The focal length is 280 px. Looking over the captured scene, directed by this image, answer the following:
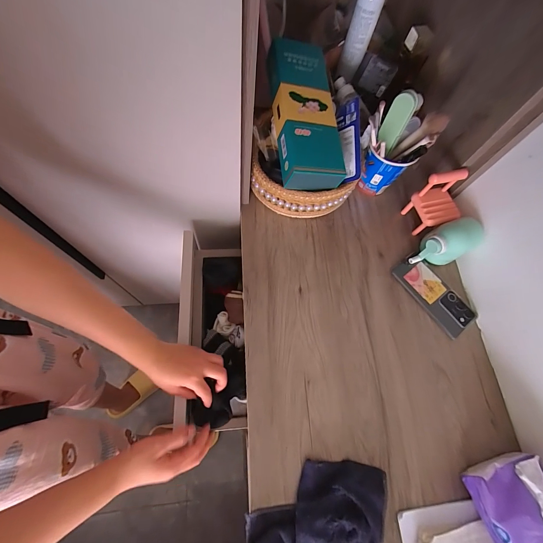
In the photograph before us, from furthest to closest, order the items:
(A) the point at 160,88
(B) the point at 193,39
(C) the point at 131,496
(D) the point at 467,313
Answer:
(C) the point at 131,496 > (D) the point at 467,313 > (A) the point at 160,88 > (B) the point at 193,39

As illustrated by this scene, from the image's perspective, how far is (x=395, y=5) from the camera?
654 millimetres

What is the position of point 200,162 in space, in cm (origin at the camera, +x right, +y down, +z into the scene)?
(-12.3, -18.9, 49.3)

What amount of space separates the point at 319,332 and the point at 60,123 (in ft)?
1.654

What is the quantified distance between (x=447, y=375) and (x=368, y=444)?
182 mm

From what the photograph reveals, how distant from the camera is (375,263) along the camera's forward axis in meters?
0.540

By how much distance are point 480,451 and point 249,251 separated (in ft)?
1.609

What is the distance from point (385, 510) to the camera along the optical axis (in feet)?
1.301

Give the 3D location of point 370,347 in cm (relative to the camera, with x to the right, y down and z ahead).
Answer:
(16.9, 13.0, 48.3)

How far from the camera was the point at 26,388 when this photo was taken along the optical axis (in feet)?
1.627

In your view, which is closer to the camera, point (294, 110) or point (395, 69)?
point (294, 110)

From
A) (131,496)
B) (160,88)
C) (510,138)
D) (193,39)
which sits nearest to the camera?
(193,39)

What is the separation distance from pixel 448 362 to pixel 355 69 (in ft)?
2.006

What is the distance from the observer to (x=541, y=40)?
36.4cm

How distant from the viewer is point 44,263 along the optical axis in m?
0.324

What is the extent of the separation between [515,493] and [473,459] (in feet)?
0.212

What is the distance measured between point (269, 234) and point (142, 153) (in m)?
0.251

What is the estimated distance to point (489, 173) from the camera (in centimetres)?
47.9

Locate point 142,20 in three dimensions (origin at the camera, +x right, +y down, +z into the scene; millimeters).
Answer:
(-119, -231, 260)

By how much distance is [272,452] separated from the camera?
417 mm

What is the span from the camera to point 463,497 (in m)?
0.414

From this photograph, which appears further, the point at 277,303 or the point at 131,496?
the point at 131,496

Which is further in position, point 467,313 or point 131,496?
point 131,496
